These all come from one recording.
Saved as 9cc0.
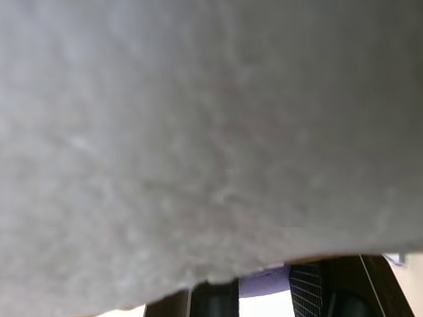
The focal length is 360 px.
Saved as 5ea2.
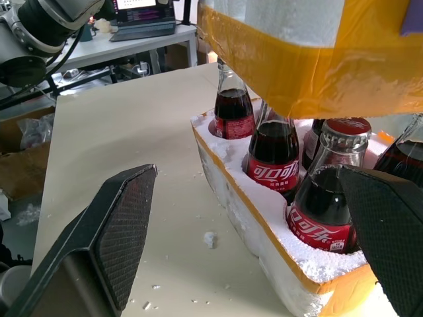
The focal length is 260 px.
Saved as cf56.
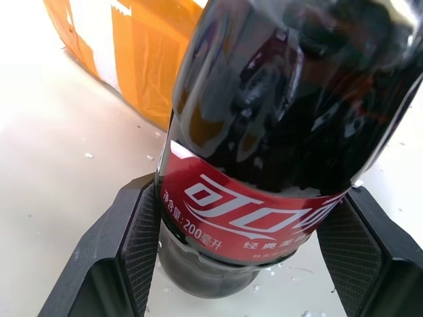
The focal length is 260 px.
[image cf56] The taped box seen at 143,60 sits 141 millimetres from the camera.
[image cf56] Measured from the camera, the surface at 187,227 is 69 millimetres away.
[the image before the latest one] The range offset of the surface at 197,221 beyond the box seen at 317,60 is 241 millimetres.
